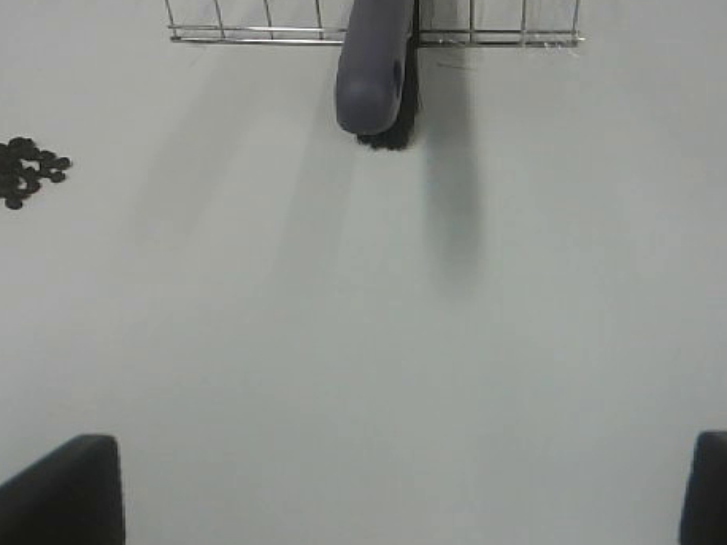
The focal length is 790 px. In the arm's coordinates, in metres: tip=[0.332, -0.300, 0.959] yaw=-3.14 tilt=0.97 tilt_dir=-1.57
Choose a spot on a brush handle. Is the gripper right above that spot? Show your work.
Brush handle: at (372, 64)
Where the gripper would land: below the picture
Offset right in the picture ≈ -0.009 m
Offset up in the picture ≈ 0.225 m
Picture right, in the arm's axes = (cos(yaw), sin(yaw)) = (cos(-3.14), sin(-3.14)) = (-1.000, -0.002)
Picture up, in the arm's axes = (-sin(yaw), cos(yaw)) = (0.002, -1.000)
Move = offset right × picture right + offset up × picture up = -0.009 × (-1.000, -0.002) + 0.225 × (0.002, -1.000) = (0.009, -0.225) m
New position = tip + move = (0.332, -0.300) + (0.009, -0.225) = (0.341, -0.525) m
Distance to move = √(0.009² + (-0.225)²) = 0.225 m
Lined up (within 0.02 m)? 0.225 ≥ 0.02, so no
